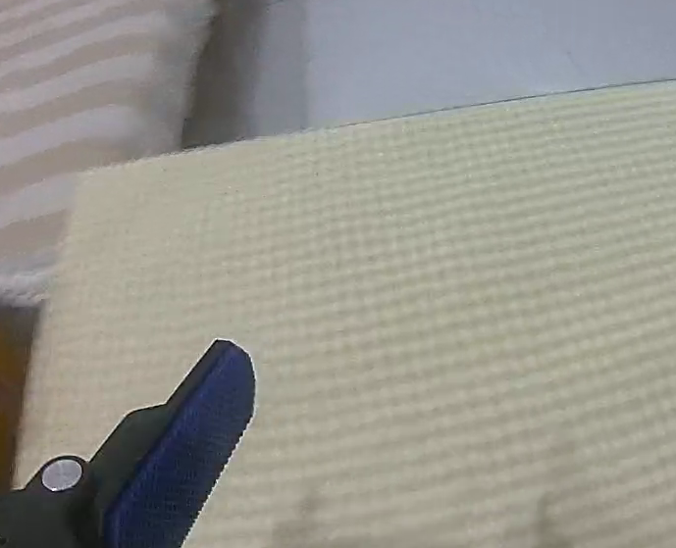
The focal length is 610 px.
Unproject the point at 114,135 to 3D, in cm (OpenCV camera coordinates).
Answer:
(-24.1, -13.3, 59.4)

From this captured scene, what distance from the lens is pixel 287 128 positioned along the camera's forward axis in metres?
1.152

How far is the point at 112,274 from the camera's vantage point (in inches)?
15.58

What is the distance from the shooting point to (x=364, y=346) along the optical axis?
33.1 centimetres

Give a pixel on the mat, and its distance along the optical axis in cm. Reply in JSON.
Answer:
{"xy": [456, 270], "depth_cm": 35.0}

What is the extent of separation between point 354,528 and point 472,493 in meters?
0.058

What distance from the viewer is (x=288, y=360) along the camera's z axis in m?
0.334

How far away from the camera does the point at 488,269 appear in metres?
0.347

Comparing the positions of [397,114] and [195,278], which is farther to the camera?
[397,114]

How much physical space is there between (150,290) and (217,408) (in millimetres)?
292

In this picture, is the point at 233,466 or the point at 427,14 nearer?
the point at 233,466

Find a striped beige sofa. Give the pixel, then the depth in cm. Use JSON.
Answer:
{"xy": [36, 41], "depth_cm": 78.0}

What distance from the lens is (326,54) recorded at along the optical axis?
4.238ft

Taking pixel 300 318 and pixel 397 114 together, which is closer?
pixel 300 318

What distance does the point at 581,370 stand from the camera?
0.973ft

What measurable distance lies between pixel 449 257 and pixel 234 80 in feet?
3.495

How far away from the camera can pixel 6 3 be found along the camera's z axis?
36.82 inches

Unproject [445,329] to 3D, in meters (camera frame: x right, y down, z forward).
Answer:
(0.059, 0.031, 0.328)

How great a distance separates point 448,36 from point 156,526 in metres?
1.337
